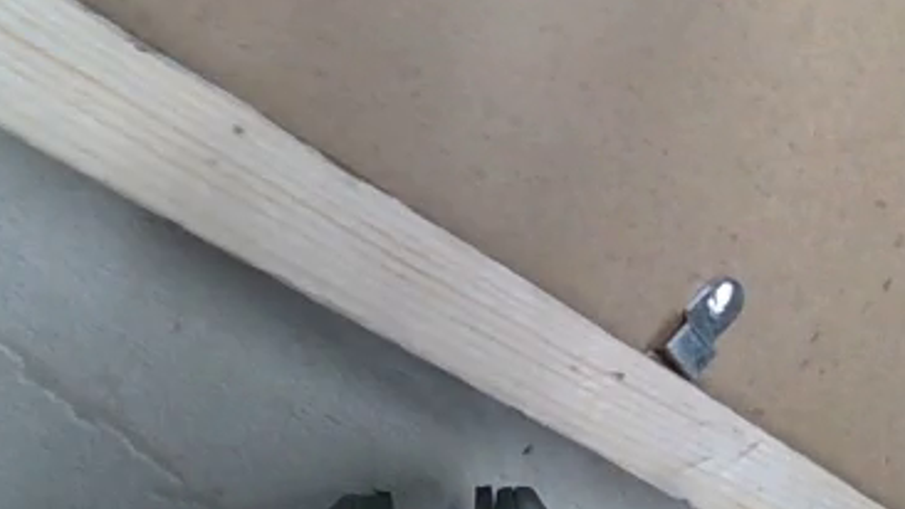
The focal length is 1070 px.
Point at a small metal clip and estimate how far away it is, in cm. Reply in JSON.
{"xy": [715, 305], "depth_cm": 15.7}
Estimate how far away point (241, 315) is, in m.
0.134
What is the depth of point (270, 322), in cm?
13.6
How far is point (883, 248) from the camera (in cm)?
16.8
